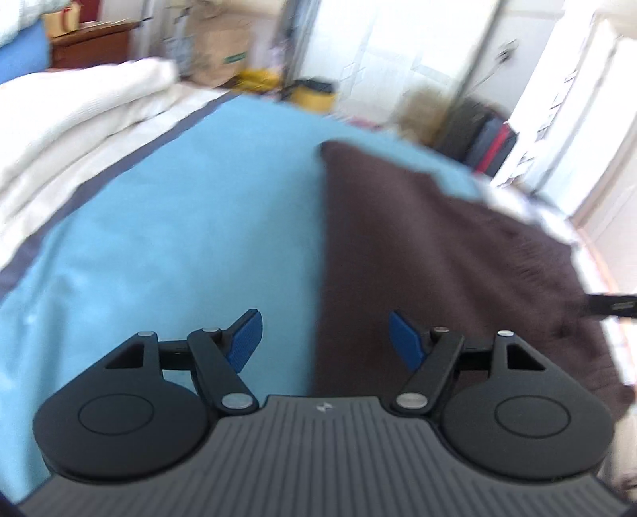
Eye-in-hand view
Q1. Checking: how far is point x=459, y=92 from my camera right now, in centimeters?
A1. 163.4 centimeters

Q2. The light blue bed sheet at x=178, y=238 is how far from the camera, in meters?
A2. 0.240 meters

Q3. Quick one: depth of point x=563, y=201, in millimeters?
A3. 1925 millimeters

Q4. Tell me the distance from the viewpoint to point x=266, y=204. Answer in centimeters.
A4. 30.3 centimeters

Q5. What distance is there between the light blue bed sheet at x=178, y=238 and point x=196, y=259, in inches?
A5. 1.1 inches

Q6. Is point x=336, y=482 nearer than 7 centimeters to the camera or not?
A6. Yes

